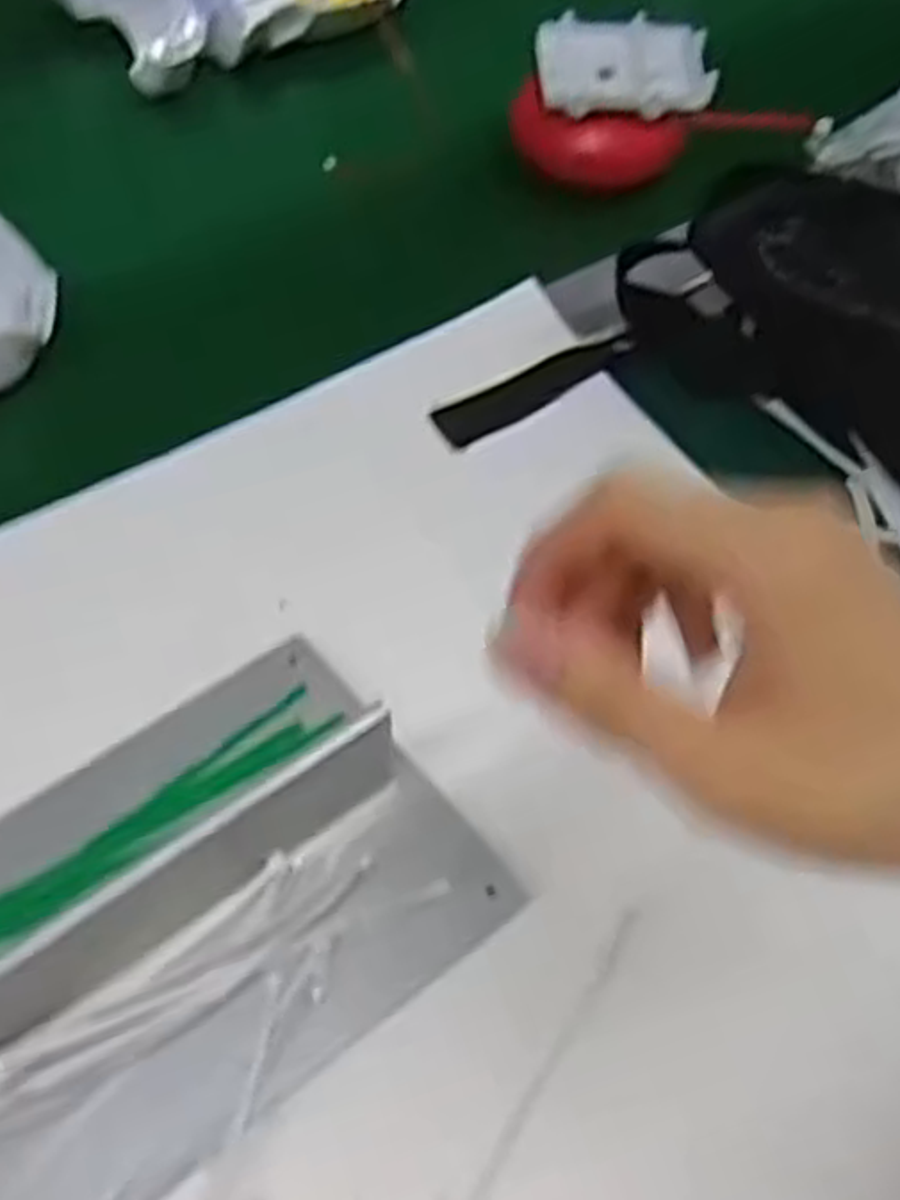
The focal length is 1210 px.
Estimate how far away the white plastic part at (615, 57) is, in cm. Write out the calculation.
Edge pixels: (536, 69), (717, 72)
Physical size ≈ 9.3 cm
Apparent size = √((717 - 536)² + (72 - 69)²) = 181 px
Depth = focal length × physical size / apparent size = 1210 × 9.3 / 181 = 62.2 cm
